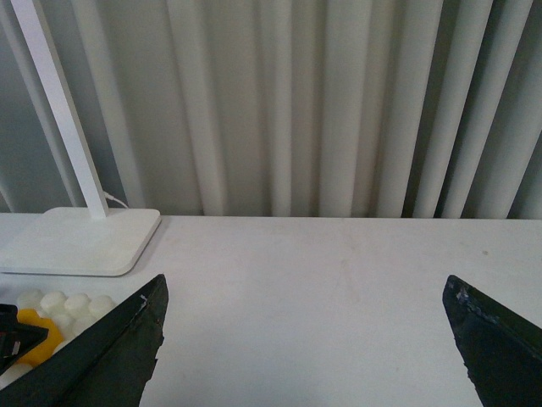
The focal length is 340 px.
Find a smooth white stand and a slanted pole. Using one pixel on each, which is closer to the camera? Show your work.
Smooth white stand: at (81, 239), depth ~ 51.9 cm
Slanted pole: at (58, 102), depth ~ 46.3 cm
Compare the depths: 46.3 < 51.9
Answer: slanted pole
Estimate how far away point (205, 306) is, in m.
0.415
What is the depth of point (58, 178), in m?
0.653
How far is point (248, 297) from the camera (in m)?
0.428
